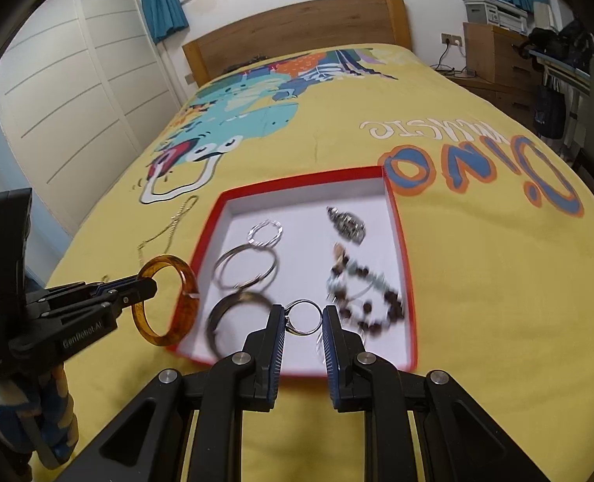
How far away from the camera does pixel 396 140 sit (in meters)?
0.342

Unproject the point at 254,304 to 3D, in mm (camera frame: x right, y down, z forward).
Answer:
(-40, 59, 220)

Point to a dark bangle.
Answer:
(235, 316)

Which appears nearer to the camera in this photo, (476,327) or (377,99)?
(476,327)

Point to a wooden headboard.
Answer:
(298, 27)

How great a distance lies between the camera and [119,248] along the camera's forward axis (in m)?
0.373

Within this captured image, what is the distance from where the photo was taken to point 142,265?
12.37 inches

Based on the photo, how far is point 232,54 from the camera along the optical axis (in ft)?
4.233

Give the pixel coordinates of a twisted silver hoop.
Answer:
(265, 235)

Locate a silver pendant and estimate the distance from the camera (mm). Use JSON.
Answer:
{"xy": [347, 223], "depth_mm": 247}

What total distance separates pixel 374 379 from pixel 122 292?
0.182m

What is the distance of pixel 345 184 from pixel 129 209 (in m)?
0.500

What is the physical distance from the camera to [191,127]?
77.1 centimetres

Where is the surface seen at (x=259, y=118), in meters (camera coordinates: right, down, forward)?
(-0.103, -0.335, 0.593)

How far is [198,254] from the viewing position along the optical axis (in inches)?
9.68

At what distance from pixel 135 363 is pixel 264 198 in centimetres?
26.1

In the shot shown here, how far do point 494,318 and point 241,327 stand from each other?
8.86 inches

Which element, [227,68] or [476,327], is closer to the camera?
[476,327]

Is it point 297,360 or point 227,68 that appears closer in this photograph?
point 297,360

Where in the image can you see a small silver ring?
[304, 317]

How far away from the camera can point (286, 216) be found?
28.2cm

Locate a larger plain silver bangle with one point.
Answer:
[245, 267]

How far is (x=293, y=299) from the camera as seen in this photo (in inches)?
8.35
